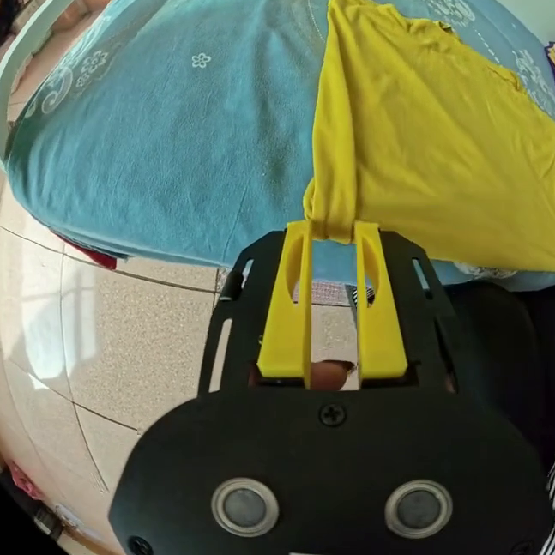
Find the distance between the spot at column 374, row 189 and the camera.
about 21.3 cm

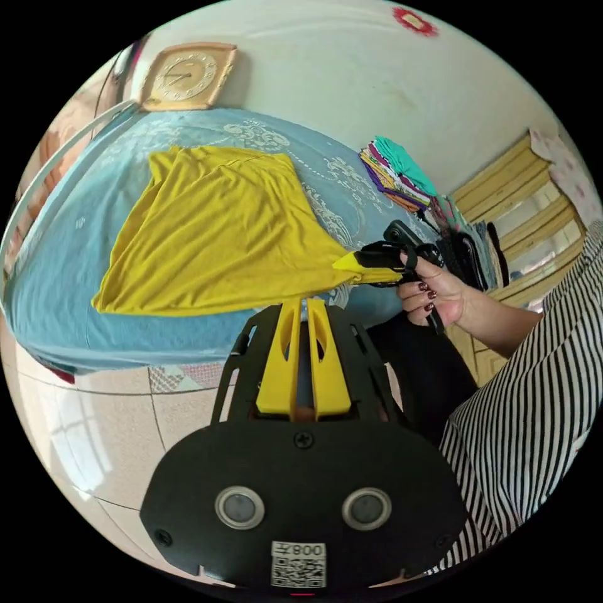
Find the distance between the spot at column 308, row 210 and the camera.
about 33.4 cm

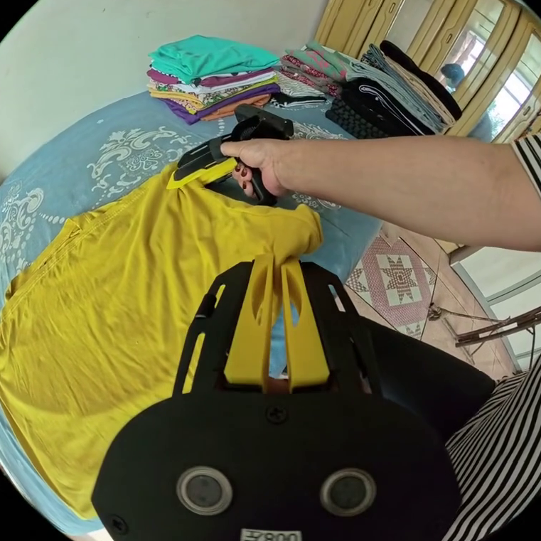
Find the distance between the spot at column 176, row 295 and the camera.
about 27.9 cm

